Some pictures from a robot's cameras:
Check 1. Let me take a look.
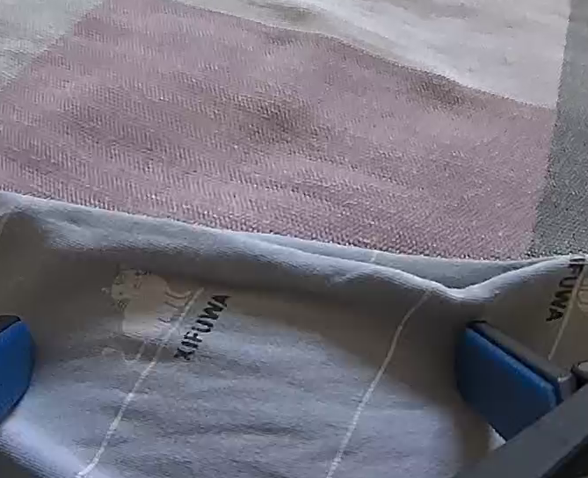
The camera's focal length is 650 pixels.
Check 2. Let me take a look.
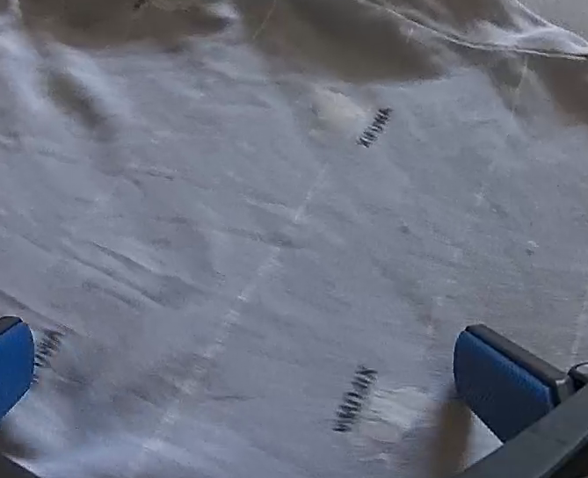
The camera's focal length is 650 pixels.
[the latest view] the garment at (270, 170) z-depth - 19.7 cm
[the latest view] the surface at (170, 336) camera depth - 16.5 cm
